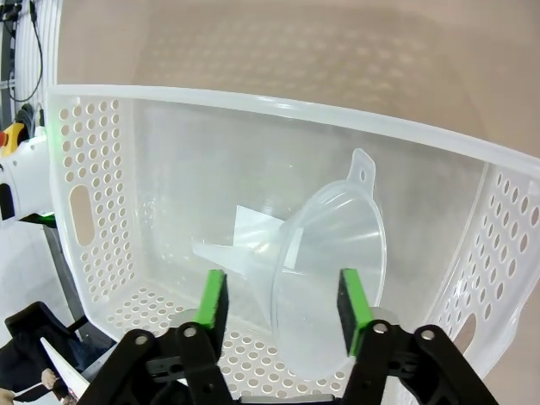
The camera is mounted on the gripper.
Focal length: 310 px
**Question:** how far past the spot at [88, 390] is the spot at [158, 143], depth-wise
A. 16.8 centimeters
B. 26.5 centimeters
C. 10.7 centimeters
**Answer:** A.

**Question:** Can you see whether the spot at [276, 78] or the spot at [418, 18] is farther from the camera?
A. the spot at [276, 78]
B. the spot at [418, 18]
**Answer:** A.

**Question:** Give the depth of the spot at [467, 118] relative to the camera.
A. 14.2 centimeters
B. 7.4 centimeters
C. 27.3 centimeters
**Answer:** A.

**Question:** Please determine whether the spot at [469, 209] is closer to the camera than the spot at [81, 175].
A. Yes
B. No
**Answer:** A.

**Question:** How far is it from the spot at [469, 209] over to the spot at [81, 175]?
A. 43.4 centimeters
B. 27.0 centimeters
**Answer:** B.

